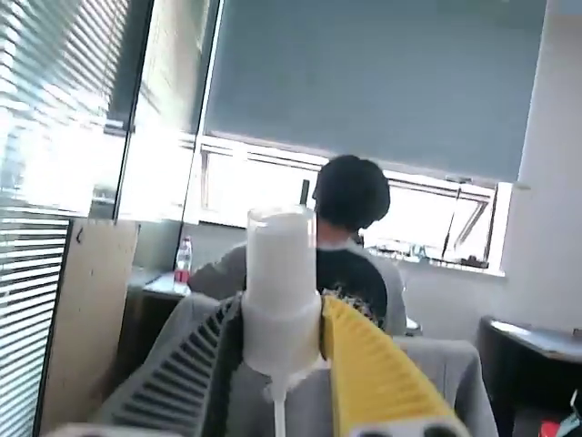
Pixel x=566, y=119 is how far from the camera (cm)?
206.9 cm.
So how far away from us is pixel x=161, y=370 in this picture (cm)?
8.8 cm.
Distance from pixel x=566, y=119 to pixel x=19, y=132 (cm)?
232.4 cm.
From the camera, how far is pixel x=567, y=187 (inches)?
81.6 in.
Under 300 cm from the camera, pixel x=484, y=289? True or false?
True.
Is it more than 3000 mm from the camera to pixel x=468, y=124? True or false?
False.
